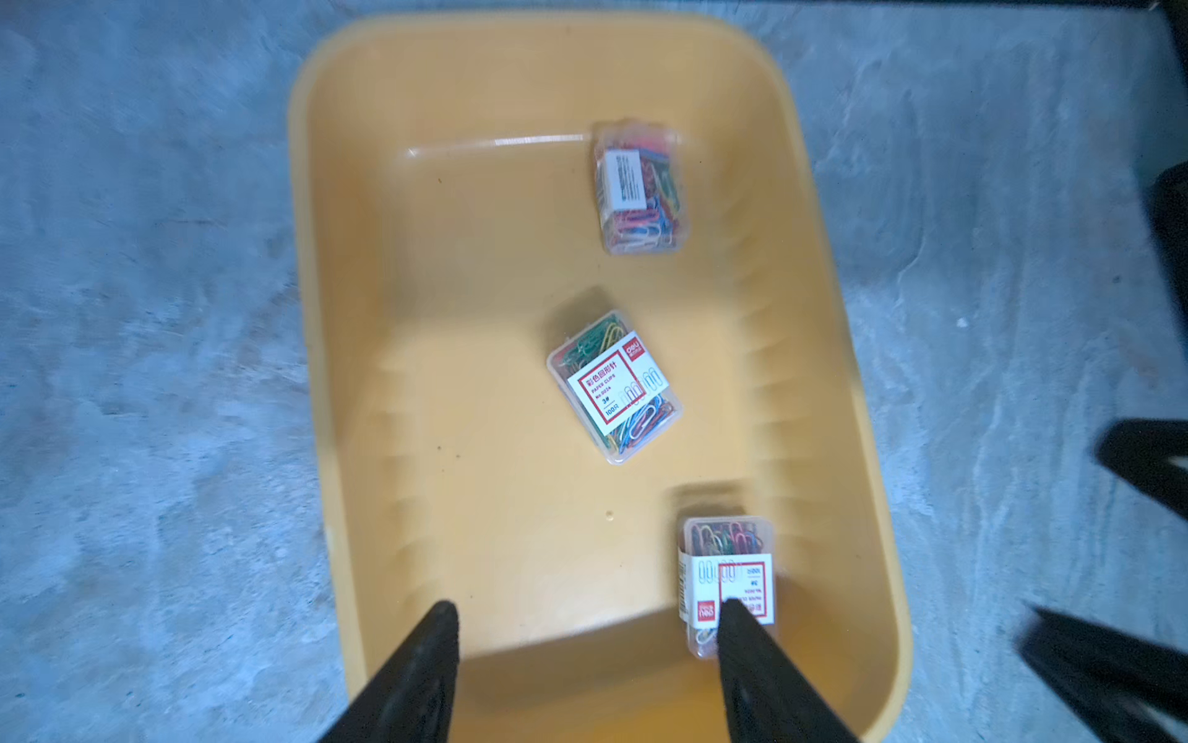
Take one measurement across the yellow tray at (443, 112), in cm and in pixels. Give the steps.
True size ≈ 25.7 cm
Edge pixels: (314, 410), (853, 356)
Apparent size = √((853 - 314)² + (410 - 356)²) = 542 px
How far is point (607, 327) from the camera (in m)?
0.25
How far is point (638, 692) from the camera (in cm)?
23.4
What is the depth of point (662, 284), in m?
0.27
